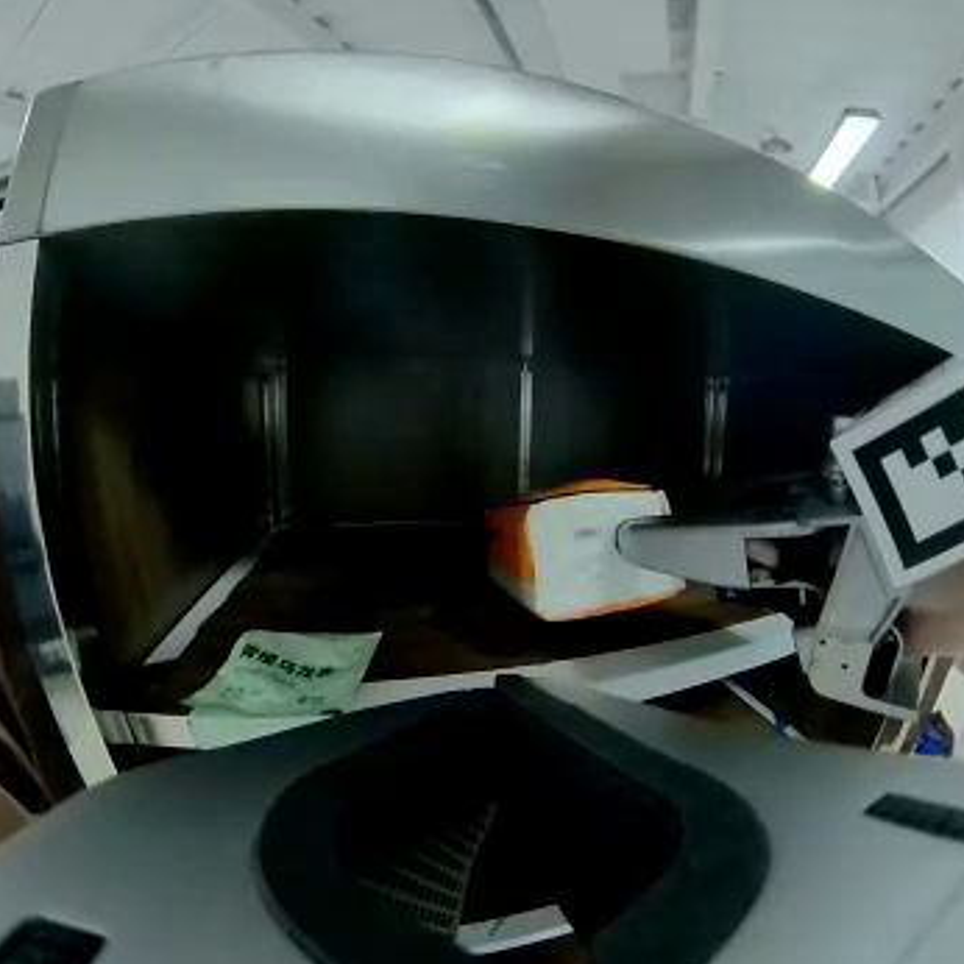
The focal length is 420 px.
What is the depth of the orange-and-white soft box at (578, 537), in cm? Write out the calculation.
True size ≈ 7.3 cm
Edge pixels: (568, 487), (595, 615)
Size in pixels = √((595 − 568)² + (615 − 487)²) = 131 px
Depth = focal length × true size ÷ size in pixels = 420 × 7.3 ÷ 131 = 23.4 cm
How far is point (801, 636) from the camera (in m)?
0.170
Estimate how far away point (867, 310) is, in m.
0.209
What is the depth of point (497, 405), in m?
0.618
